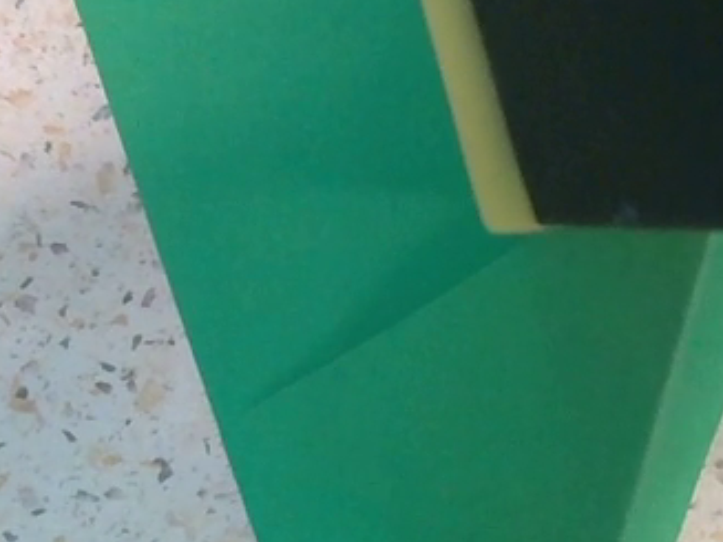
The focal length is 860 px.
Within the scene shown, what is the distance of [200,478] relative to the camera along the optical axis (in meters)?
0.129

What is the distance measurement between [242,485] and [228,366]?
1.8 centimetres

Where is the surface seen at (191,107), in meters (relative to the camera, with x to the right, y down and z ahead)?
(-0.026, -0.025, 0.141)

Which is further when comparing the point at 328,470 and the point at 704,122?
the point at 328,470

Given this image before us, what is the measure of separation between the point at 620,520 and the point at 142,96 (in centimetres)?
9.8

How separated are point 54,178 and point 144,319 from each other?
29 mm

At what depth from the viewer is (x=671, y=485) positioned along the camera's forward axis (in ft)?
0.368

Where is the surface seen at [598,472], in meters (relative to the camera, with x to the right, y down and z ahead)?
(0.030, 0.026, 0.107)

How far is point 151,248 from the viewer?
140 millimetres

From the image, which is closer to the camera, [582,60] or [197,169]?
[582,60]

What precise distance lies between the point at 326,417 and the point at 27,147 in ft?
0.225

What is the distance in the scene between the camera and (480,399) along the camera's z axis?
0.113m

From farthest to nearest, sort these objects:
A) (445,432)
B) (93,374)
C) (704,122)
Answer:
(93,374) → (445,432) → (704,122)

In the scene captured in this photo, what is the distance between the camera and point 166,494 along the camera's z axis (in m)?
0.129

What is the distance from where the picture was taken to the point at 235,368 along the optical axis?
0.129m

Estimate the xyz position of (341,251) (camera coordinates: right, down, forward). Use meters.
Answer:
(-0.003, -0.003, 0.126)

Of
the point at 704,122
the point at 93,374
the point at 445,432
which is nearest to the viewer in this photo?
the point at 704,122

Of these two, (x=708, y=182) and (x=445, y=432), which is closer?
(x=708, y=182)

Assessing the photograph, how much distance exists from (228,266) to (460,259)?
0.037m

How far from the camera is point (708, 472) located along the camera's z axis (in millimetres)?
118

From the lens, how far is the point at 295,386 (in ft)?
0.407

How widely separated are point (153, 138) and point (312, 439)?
0.182 ft

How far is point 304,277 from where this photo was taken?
12.7 centimetres
